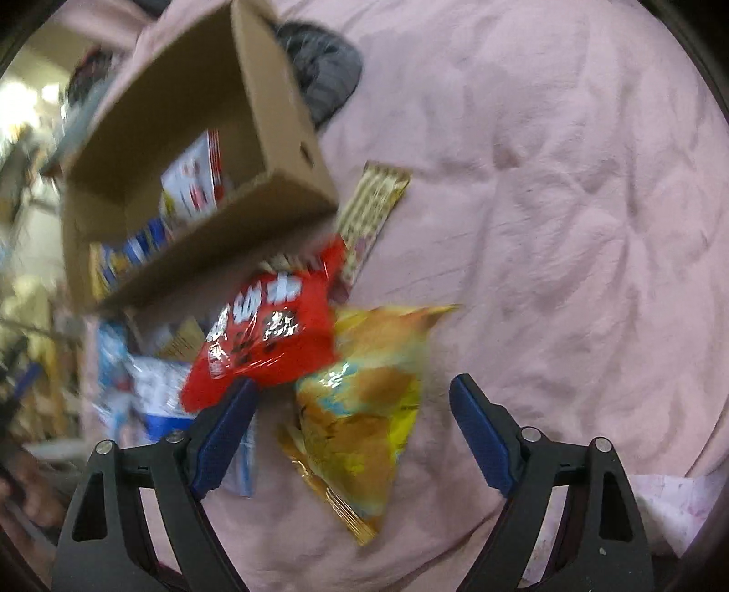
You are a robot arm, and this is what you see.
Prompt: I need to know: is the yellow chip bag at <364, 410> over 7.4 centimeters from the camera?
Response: yes

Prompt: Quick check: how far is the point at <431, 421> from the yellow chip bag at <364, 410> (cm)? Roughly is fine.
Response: 5 centimeters

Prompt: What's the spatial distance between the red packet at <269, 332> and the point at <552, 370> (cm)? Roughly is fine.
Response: 14 centimeters

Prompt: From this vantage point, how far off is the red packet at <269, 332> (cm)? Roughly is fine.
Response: 12 centimeters

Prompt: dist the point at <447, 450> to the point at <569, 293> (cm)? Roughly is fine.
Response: 11 centimeters

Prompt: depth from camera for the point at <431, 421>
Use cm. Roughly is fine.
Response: 13 centimeters

